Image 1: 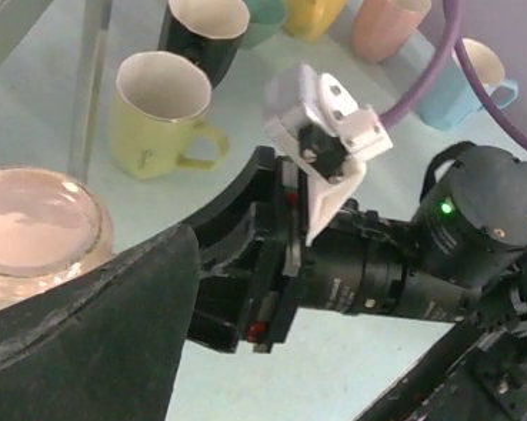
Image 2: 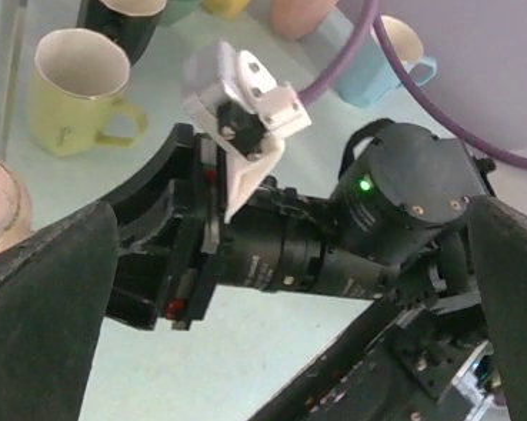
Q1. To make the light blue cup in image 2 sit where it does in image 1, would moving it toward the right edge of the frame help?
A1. yes

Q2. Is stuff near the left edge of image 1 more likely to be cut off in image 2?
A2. yes

